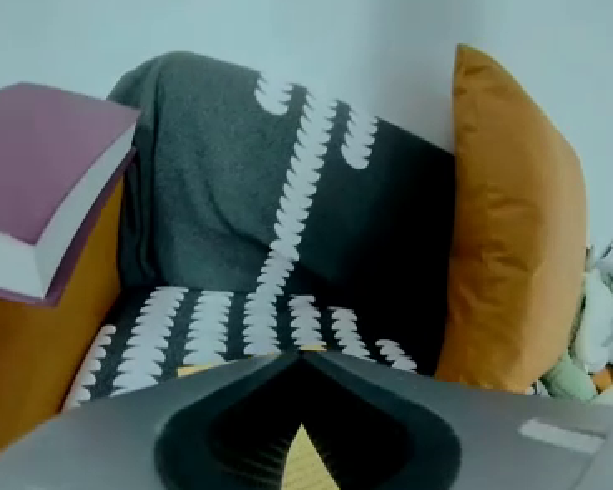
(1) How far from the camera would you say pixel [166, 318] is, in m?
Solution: 0.279
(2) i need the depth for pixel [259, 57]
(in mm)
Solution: 292
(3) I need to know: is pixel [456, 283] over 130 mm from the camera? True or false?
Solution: True.
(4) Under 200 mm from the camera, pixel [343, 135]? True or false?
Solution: False.
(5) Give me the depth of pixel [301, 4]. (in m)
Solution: 0.256
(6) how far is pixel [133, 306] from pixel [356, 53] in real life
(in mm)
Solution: 464
